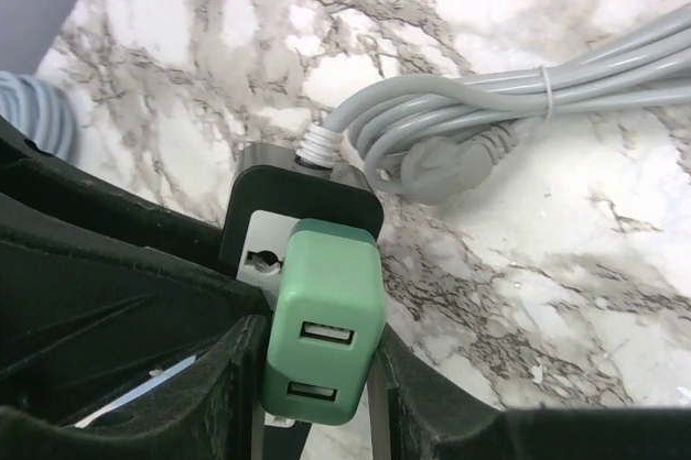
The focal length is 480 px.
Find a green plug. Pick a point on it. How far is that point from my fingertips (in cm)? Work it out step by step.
Where the fingertips would meet: at (317, 326), depth ~ 14.9 cm
Green plug: at (330, 315), depth ~ 11.1 cm
Forward = object depth - fingertip depth = 11.1 - 14.9 = -3.8 cm
Right of the fingertips ~ 0.4 cm
Down from the fingertips ~ -0.7 cm
Total distance = sqrt(forward**2 + right**2 + down**2) = sqrt((-3.8)**2 + 0.4**2 + (-0.7)**2) = 3.9 cm
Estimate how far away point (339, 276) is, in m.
0.12
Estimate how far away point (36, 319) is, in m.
0.13
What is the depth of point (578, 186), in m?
0.24
